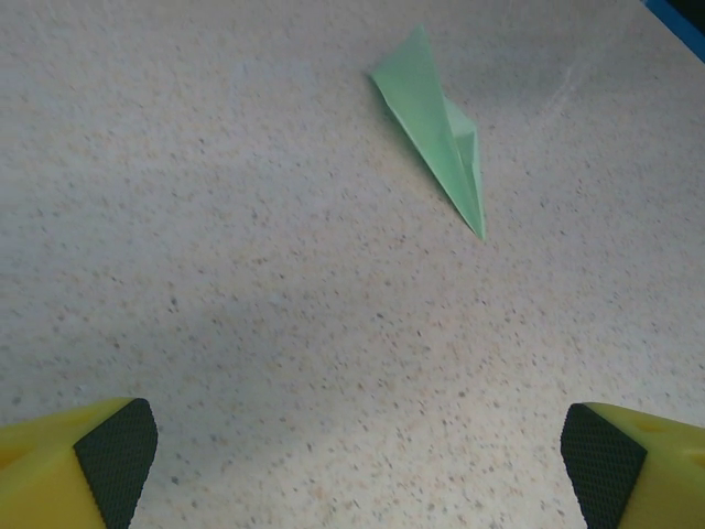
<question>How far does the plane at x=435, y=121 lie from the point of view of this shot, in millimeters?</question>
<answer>approximately 368 mm</answer>
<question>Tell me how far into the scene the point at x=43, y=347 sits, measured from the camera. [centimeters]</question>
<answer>approximately 24.7 cm</answer>
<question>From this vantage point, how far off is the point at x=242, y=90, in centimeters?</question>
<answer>approximately 38.4 cm</answer>
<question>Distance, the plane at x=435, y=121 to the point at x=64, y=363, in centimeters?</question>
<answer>approximately 32.2 cm</answer>
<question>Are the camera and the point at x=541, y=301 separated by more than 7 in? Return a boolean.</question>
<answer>true</answer>
